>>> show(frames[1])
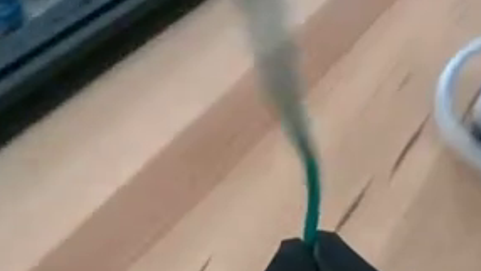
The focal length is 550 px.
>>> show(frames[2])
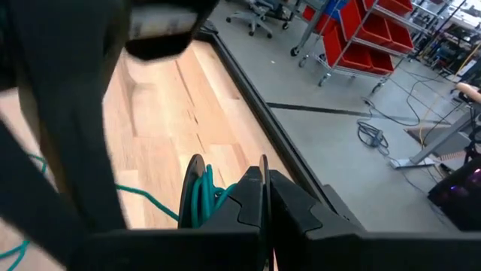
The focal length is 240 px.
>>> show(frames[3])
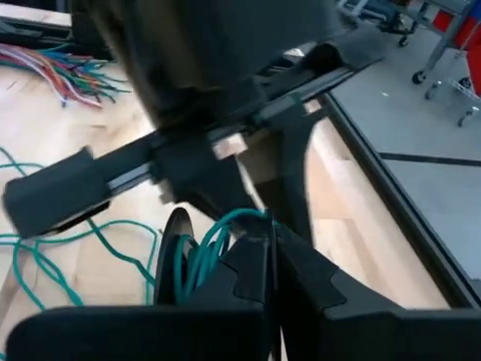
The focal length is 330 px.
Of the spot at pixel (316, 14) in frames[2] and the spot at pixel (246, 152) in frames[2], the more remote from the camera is the spot at pixel (316, 14) in frames[2].
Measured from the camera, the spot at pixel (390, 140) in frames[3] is 2124 millimetres away.
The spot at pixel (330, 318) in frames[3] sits 55 millimetres from the camera.
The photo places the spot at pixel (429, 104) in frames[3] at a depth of 2710 millimetres.
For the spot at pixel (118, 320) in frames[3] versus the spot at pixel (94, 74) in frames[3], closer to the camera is the spot at pixel (118, 320) in frames[3].
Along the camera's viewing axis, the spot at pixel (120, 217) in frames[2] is 68 millimetres out.
